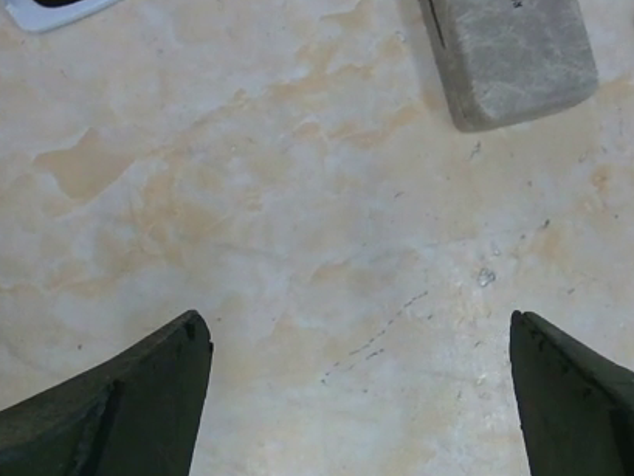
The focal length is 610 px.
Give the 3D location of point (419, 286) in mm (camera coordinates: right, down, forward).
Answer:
(51, 24, 300)

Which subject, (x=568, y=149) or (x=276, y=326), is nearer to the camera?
(x=276, y=326)

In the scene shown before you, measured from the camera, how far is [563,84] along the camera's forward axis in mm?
279

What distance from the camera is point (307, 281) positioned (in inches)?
11.59

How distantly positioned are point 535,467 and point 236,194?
7.91 inches

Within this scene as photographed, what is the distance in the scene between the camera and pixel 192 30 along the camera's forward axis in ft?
0.97

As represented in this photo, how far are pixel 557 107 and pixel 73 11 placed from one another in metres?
0.23

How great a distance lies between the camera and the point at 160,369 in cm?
11.4

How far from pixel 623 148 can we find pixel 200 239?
0.748 ft

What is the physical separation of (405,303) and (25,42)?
21.6 centimetres

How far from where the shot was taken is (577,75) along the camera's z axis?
280mm

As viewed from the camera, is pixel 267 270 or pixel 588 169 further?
pixel 588 169

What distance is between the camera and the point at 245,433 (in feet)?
0.94

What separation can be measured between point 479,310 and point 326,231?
0.289ft

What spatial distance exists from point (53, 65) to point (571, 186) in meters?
0.26

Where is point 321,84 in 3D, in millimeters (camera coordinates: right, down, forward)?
(3, -76, 301)

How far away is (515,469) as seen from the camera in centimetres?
30.0

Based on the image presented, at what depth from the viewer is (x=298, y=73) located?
30.0cm

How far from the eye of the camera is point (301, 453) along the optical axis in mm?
289

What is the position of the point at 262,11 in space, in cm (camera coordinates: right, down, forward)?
(-2.6, -11.1, 30.0)
